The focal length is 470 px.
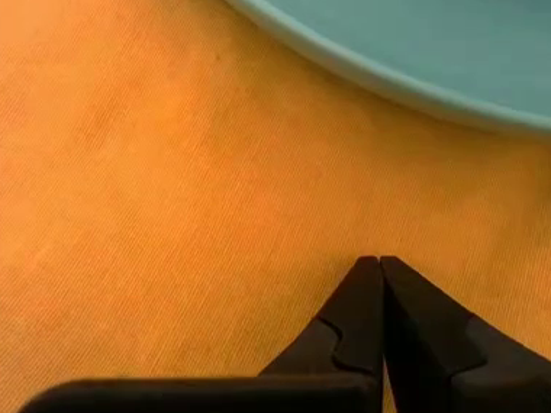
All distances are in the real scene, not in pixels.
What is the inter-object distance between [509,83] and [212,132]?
0.257ft

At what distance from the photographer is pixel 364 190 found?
11.3 cm

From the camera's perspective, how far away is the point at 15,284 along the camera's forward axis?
4.15 inches

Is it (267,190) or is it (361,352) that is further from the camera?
(267,190)

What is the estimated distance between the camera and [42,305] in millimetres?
105

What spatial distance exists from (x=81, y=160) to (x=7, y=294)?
32 mm

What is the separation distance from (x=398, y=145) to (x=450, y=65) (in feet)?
0.09

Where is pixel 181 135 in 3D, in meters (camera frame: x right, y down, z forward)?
(-0.022, -0.017, 0.116)

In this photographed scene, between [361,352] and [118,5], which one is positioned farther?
[118,5]

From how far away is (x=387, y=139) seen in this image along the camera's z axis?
0.12m

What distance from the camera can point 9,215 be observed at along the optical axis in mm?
109

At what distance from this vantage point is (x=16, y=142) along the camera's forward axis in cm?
11.3

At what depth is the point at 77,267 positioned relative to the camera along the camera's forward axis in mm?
107

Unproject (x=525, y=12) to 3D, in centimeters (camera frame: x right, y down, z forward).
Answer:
(7.0, -5.4, 12.2)

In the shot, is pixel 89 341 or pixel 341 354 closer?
pixel 341 354

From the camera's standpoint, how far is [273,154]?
11.5cm

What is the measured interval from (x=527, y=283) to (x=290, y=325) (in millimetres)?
57

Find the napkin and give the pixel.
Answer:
(125,186)
